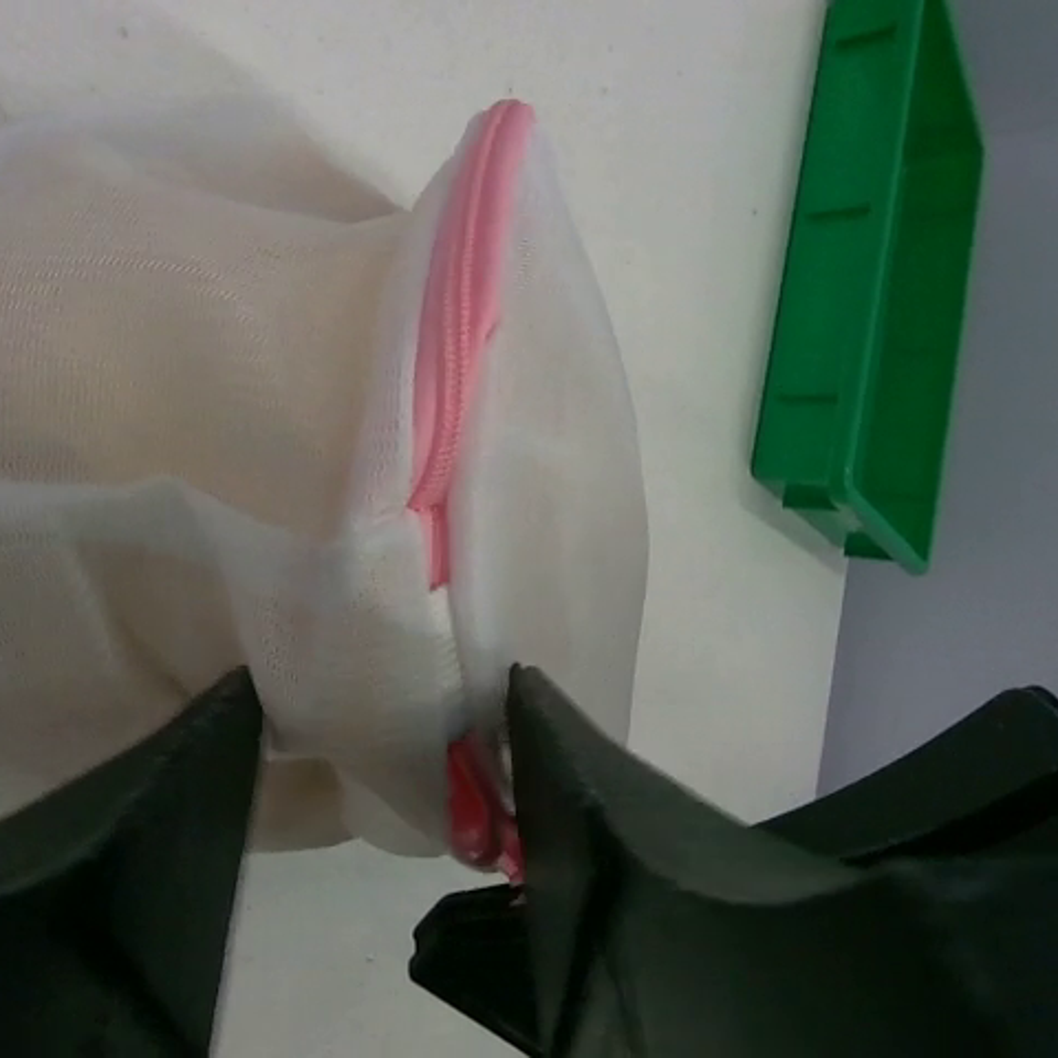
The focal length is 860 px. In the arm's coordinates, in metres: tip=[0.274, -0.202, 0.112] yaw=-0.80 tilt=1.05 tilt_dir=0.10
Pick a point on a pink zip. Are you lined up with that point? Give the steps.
Pink zip: at (455, 413)
Spot straight below the gripper: (396, 677)
Gap right in the image ≈ -0.001 m
Gap up in the image ≈ 0.045 m
Image right, in the arm's axes = (cos(yaw), sin(yaw)) = (cos(-0.80), sin(-0.80)) = (0.697, -0.717)
Image up, in the arm's axes = (-sin(yaw), cos(yaw)) = (0.717, 0.697)
Move = gap right * image right + gap up * image up = -0.001 * (0.697, -0.717) + 0.045 * (0.717, 0.697) = (0.032, 0.032) m
Goal = tip + move = (0.274, -0.202) + (0.032, 0.032) = (0.306, -0.170) m
Distance to move = sqrt(0.032^2 + 0.032^2) = 0.045 m
Lined up (within 0.02 m)? 0.045 >= 0.02, so no
